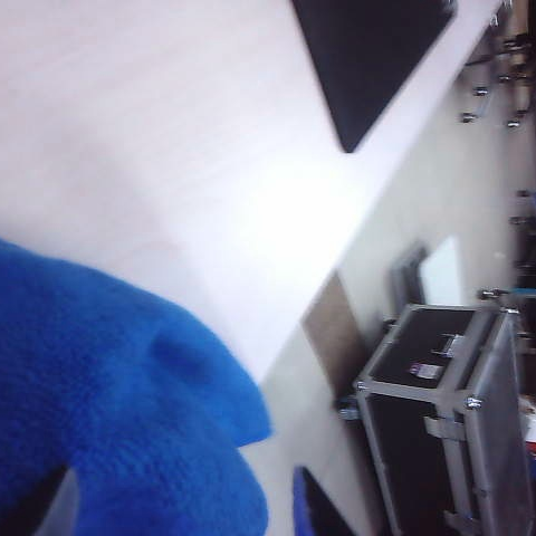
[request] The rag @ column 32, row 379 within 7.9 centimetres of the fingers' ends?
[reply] yes
